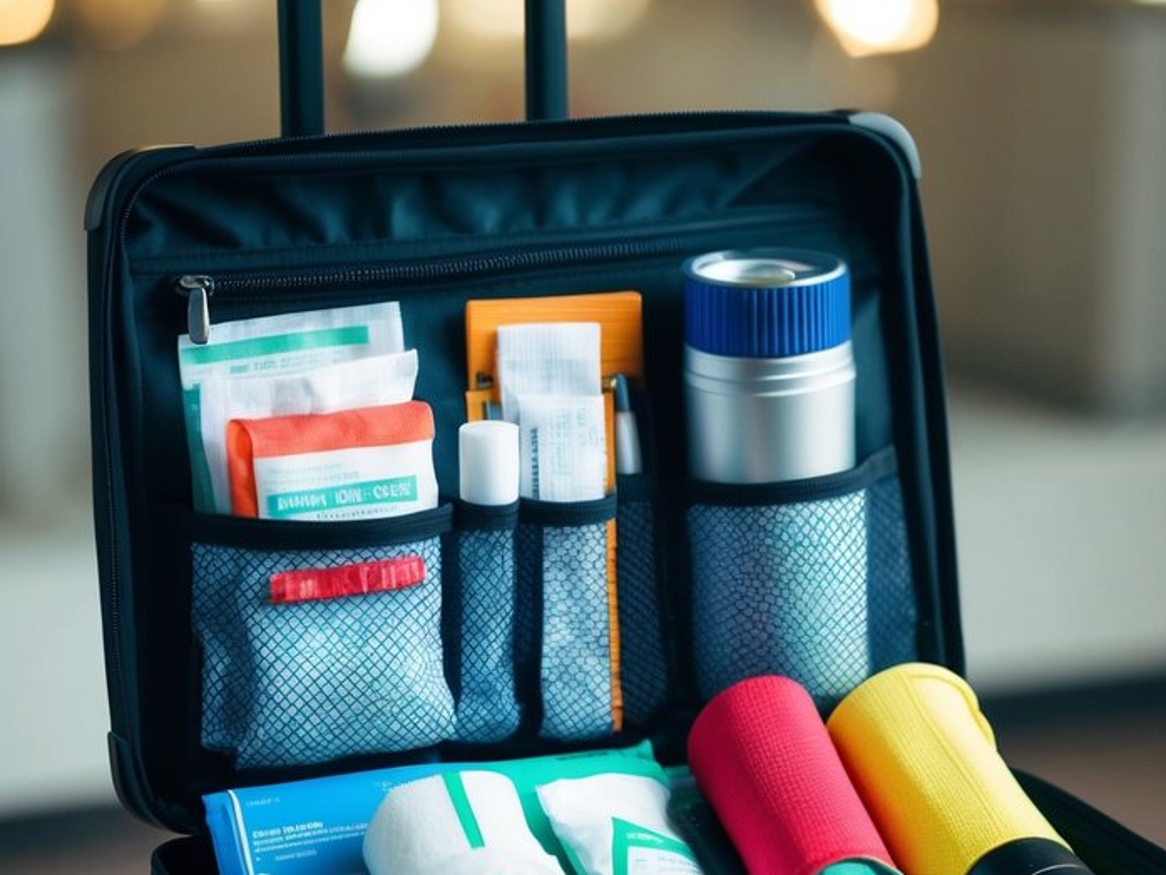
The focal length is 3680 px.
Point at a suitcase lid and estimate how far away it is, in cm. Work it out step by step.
Pixel: (462, 251)
Edges: (96, 422), (902, 129)
Size in pixels = √((902 − 96)² + (422 − 129)²) = 858 px
True size ≈ 41.2 cm
Distance from the camera = focal length × true size ÷ size in pixels = 3680 × 41.2 ÷ 858 = 176.7 cm
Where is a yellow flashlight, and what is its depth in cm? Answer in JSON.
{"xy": [979, 830], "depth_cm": 161.6}
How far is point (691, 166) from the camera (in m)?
1.83
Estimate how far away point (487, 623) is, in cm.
180.1
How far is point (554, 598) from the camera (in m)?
1.81
